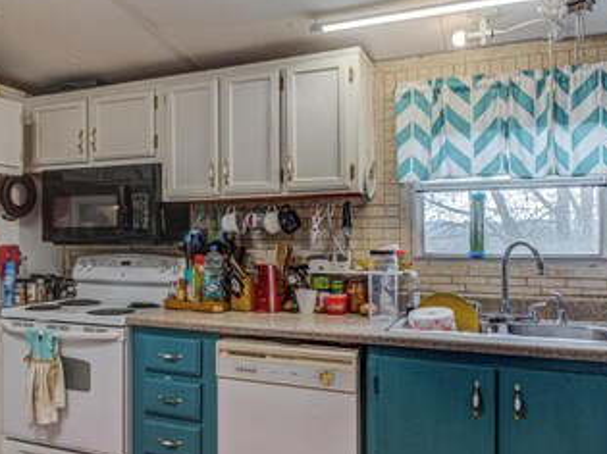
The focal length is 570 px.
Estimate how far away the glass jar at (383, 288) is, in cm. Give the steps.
Opposite edges: (383, 248), (383, 320)
Real size: about 34.9 cm
Size in pixels = 320 - 248 = 72 px
Distance = focal length * real size / size in pixels = 570 * 34.9 / 72 = 276.3 cm
